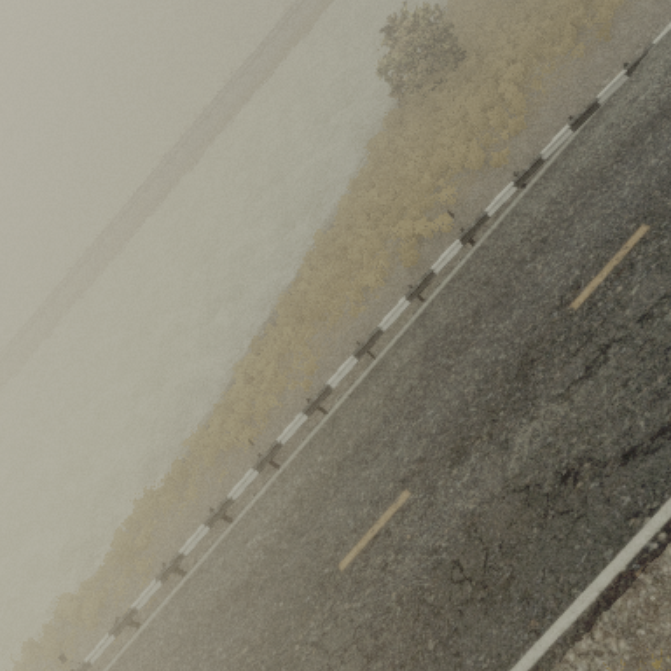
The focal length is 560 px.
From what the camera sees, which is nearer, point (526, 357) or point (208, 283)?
point (526, 357)

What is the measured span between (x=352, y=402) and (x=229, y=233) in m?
16.0

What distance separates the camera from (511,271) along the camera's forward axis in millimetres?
13847

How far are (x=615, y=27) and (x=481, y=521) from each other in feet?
47.5

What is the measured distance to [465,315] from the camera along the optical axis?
1406cm

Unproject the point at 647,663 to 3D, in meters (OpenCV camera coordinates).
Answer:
(4.35, 4.60, 8.87)

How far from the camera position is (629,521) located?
973cm

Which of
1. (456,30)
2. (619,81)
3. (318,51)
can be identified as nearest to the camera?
(619,81)

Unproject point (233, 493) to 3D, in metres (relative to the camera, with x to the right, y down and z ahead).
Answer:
(-2.78, 4.13, 14.94)

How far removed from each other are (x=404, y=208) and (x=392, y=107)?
714cm

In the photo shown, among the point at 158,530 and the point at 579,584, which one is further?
the point at 158,530

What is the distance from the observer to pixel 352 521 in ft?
42.5

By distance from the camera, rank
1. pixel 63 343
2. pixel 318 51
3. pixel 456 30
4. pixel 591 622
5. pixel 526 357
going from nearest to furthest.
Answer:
pixel 591 622
pixel 526 357
pixel 456 30
pixel 318 51
pixel 63 343

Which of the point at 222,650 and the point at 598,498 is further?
the point at 222,650

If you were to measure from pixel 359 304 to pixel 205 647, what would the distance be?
9.93m

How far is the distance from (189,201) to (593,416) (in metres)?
30.3

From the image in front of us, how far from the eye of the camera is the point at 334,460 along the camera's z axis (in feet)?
47.0

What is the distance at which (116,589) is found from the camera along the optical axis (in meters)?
17.7

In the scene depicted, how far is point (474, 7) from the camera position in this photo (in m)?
22.7

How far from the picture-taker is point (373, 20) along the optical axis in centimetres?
3062

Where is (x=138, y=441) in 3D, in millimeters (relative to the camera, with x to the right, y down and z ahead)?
(-8259, 4342, 22903)

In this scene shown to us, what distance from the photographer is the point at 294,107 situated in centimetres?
3172
